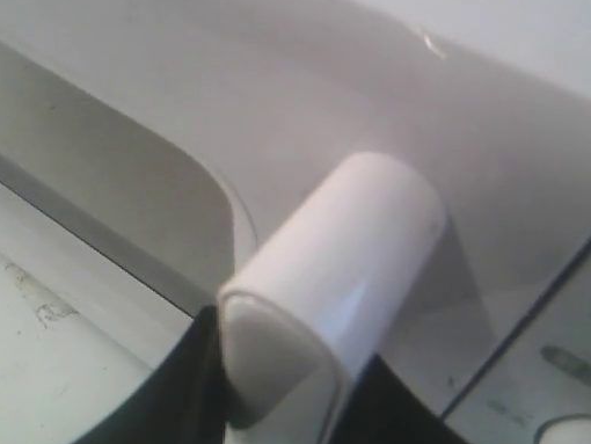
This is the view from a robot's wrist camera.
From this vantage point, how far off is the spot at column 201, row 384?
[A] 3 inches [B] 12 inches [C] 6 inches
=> [A] 3 inches
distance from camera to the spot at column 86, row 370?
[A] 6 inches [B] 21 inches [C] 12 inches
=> [C] 12 inches
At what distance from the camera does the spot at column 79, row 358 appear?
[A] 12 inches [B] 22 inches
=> [A] 12 inches
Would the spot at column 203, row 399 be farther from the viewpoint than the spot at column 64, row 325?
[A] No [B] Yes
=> [A] No
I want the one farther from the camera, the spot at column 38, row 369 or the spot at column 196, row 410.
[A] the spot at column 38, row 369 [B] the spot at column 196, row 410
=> [A] the spot at column 38, row 369
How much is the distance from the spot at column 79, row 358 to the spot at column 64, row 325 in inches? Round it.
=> 1 inch
